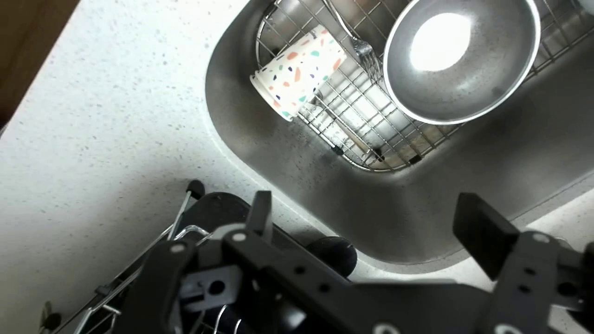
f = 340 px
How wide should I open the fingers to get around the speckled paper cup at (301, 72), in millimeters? 71 millimeters.
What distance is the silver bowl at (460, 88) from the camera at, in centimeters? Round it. 50 centimeters.
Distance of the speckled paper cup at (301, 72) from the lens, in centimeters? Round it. 45 centimeters.
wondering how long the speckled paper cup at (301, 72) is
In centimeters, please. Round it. 12 centimeters.
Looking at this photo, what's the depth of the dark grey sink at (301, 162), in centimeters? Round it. 51 centimeters.
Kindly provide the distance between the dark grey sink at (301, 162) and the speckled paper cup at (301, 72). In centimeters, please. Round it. 13 centimeters.
